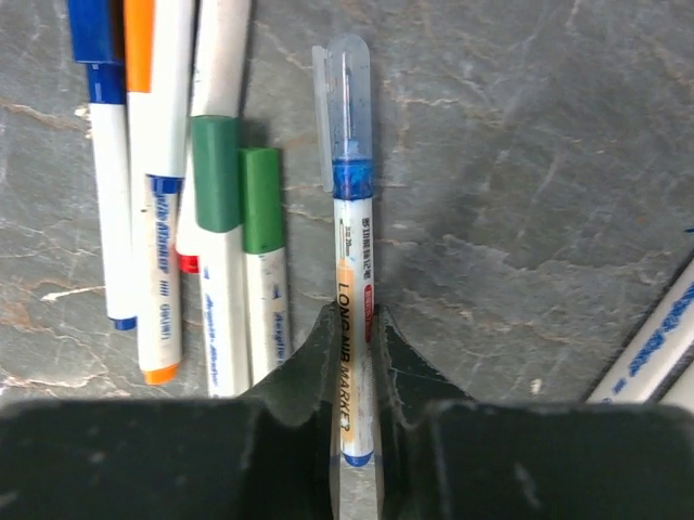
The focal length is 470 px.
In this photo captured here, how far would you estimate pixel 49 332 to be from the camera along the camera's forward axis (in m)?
0.168

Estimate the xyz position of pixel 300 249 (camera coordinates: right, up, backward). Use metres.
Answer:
(-0.014, 0.003, -0.149)

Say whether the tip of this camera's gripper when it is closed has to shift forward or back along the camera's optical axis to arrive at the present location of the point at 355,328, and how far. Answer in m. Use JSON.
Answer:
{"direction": "back", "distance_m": 0.030}

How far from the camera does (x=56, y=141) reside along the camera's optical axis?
14.8 centimetres

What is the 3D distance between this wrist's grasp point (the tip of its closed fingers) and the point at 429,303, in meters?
0.023

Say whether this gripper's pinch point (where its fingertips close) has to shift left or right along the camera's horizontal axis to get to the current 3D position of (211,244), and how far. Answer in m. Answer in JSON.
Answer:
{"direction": "left", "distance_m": 0.042}

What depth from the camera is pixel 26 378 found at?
175 mm

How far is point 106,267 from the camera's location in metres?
0.149

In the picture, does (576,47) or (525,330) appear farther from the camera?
(525,330)

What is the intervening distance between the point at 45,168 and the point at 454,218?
0.130 m

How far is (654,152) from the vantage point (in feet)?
0.425

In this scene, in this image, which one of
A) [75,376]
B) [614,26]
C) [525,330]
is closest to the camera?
[614,26]

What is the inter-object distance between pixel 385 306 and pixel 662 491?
0.120m

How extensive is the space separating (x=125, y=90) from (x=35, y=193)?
0.049 metres

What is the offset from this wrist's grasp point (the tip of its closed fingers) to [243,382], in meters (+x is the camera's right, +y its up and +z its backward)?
(-0.037, -0.023, -0.004)

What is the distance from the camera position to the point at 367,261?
137mm

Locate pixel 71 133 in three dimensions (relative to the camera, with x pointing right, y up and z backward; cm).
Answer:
(-8.5, 3.9, -14.7)

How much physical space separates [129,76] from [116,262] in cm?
5.6

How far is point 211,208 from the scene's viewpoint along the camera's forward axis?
0.132 m

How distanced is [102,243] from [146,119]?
0.043 metres

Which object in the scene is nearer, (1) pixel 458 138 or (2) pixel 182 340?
(1) pixel 458 138

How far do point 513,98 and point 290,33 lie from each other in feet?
0.214

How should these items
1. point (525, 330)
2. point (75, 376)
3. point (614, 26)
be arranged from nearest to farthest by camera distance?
point (614, 26)
point (525, 330)
point (75, 376)

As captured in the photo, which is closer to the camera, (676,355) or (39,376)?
(676,355)

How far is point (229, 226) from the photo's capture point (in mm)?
134

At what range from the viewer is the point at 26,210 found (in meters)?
0.156

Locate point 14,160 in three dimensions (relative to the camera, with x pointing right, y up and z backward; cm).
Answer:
(-10.5, 3.1, -15.1)
